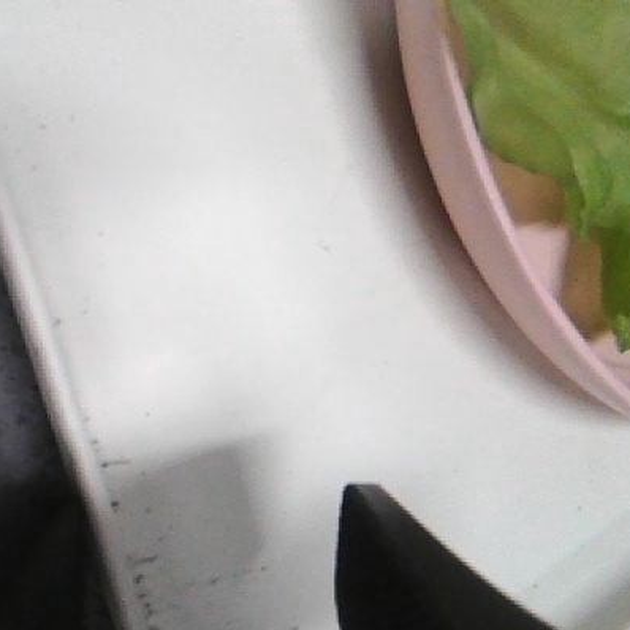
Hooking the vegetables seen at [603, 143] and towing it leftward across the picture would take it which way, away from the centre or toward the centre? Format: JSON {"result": "toward the centre"}
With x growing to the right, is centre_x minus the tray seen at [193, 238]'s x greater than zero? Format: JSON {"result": "yes"}
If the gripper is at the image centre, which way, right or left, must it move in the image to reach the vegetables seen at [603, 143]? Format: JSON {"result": "right"}
